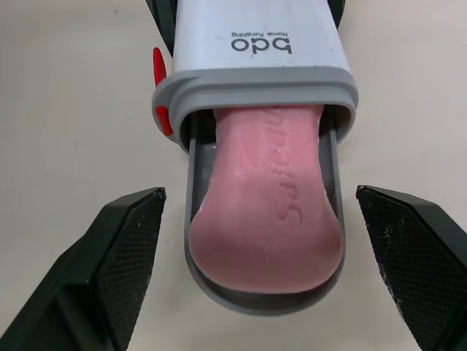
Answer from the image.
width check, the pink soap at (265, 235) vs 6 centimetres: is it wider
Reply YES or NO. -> NO
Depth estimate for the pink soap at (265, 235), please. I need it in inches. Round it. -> ~3 inches
